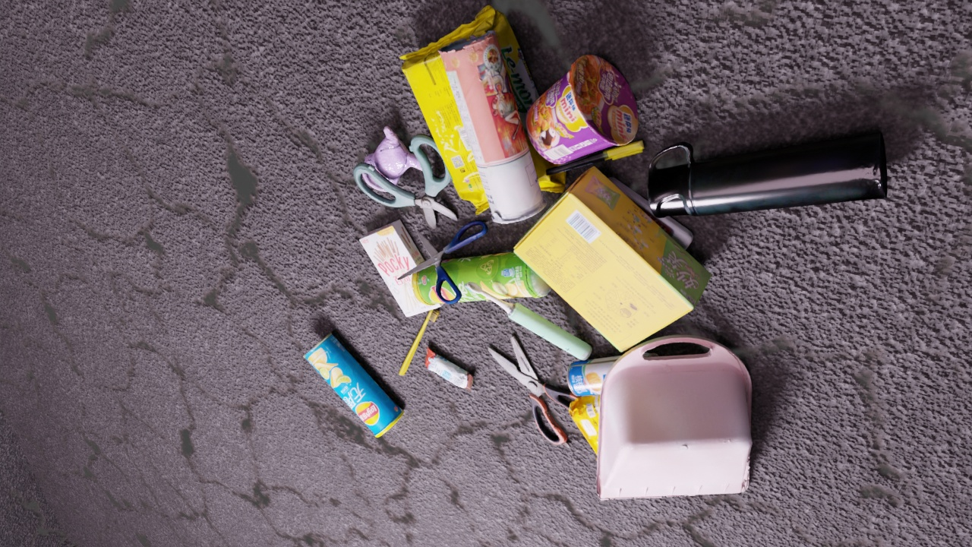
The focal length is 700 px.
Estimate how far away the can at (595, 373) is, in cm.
102.3
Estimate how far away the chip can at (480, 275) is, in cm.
104.1
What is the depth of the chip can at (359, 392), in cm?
133.1
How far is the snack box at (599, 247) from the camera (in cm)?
90.7
